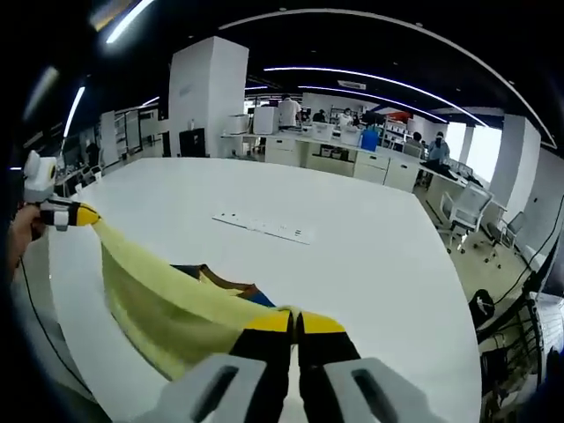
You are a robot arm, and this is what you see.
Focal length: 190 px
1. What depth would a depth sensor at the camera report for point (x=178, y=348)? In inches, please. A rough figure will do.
6
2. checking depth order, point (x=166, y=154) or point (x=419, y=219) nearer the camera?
point (x=419, y=219)
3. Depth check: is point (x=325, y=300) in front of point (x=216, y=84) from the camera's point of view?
Yes.
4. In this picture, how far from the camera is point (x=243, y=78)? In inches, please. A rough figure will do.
99
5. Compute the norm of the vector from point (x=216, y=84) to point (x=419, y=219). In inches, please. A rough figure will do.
119
